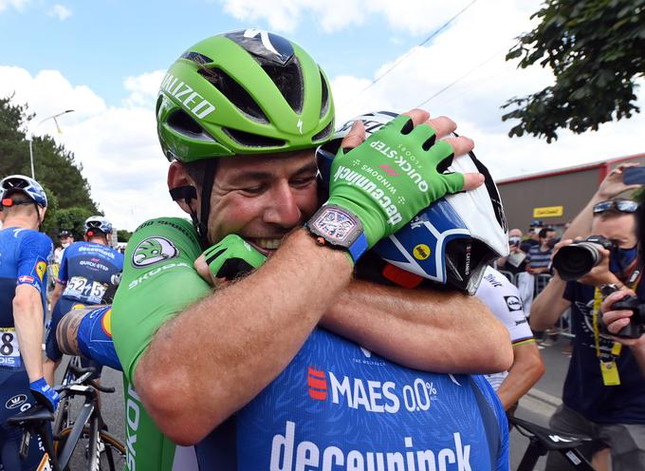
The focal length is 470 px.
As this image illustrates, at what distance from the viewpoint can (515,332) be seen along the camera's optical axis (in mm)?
2889

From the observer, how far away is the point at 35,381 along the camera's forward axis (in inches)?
118

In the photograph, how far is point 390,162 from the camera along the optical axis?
1.08 m

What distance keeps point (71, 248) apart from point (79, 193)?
61685 mm

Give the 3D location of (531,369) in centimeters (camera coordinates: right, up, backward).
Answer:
(126, -81, -283)

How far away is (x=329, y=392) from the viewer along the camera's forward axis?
100cm

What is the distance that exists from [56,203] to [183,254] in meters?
49.6

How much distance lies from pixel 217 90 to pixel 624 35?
19.2ft

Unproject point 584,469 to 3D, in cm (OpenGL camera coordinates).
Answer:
(142, -126, -254)

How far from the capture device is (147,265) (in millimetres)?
1077

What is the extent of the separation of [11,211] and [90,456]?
2042 millimetres

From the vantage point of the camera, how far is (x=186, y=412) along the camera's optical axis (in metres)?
0.84

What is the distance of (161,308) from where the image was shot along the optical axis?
935 mm

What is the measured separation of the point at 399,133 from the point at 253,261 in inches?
18.1

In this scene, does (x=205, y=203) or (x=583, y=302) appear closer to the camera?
(x=205, y=203)

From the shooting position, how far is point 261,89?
4.17 feet

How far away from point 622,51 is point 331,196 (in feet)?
19.6

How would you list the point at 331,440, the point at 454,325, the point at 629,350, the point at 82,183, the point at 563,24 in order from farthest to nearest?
the point at 82,183, the point at 563,24, the point at 629,350, the point at 454,325, the point at 331,440

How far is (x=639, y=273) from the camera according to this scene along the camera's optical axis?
2891mm

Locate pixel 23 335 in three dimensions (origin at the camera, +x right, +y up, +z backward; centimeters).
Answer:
(-200, -67, -315)

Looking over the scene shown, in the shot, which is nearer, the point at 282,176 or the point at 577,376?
the point at 282,176

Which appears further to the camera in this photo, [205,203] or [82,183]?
[82,183]

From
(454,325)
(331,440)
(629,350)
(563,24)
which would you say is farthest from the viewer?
(563,24)
